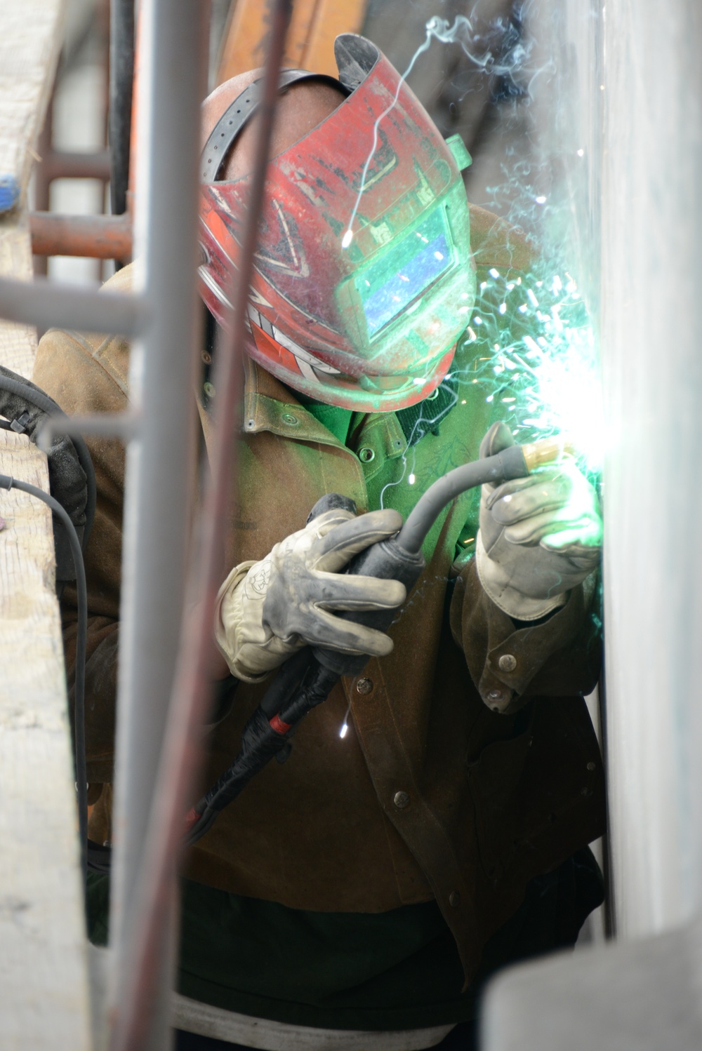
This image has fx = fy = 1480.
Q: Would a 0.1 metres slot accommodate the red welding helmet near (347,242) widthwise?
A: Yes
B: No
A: B
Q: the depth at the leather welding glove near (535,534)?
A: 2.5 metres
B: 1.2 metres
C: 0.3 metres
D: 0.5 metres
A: B
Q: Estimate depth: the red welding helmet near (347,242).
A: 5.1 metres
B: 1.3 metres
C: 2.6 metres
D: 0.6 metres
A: B
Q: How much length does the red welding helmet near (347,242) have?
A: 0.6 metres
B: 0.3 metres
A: B
